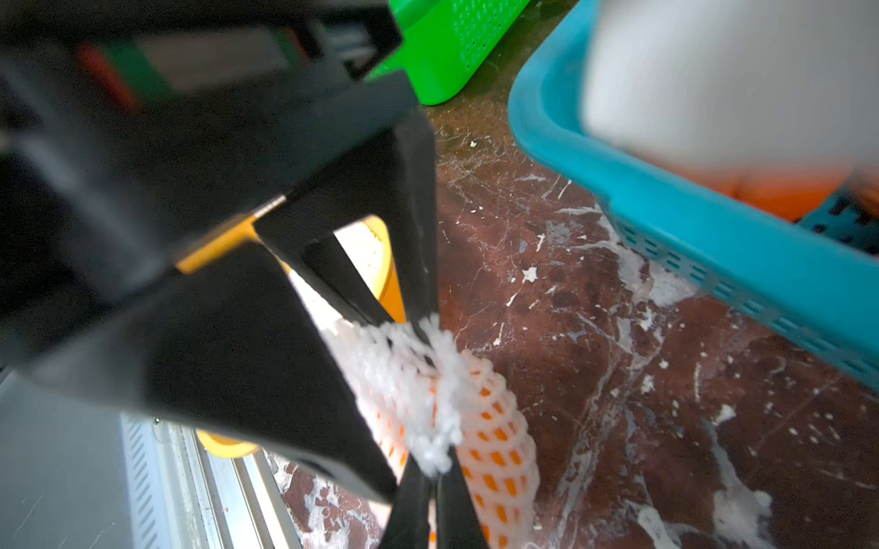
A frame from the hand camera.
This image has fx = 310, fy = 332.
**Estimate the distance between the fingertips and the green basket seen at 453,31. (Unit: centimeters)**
27.7 cm

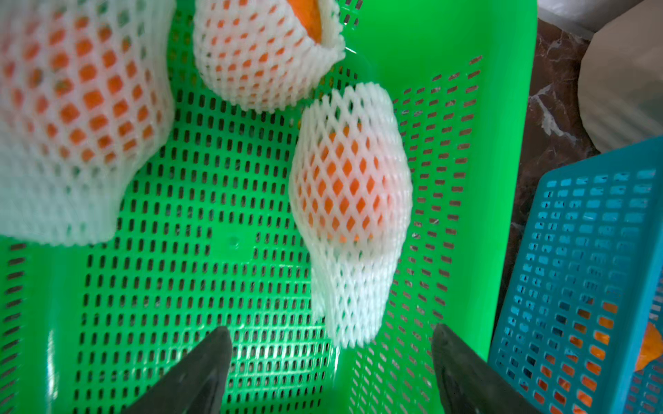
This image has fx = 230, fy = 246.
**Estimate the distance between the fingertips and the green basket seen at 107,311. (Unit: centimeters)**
15.1 cm

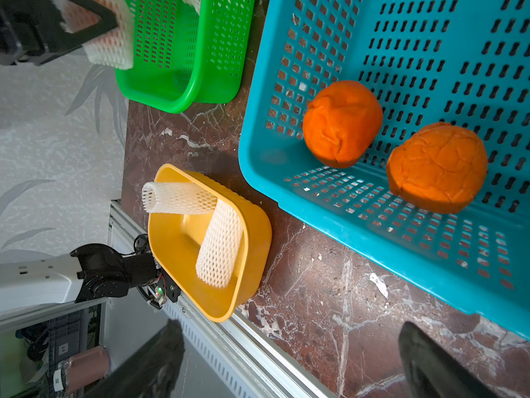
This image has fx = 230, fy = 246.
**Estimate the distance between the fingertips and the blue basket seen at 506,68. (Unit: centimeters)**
24.9 cm

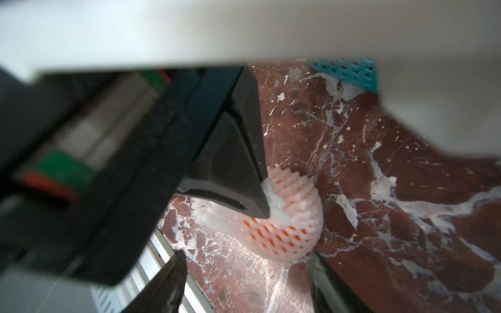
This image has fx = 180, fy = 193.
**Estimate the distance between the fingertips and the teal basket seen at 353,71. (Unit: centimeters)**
16.3 cm

